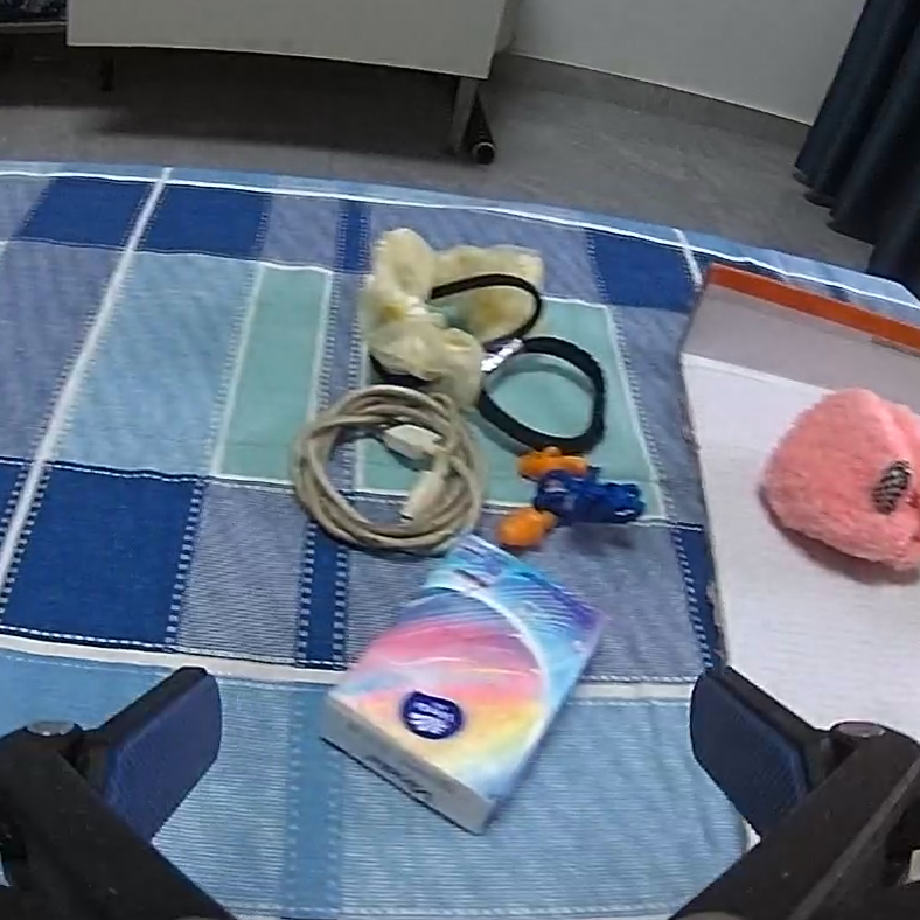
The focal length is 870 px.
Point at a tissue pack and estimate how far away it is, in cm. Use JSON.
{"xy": [461, 695], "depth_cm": 22.3}
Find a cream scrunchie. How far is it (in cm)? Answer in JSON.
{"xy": [419, 315], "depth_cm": 31.4}
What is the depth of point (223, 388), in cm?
32.0
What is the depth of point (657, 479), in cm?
33.1
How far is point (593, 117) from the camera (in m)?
1.579
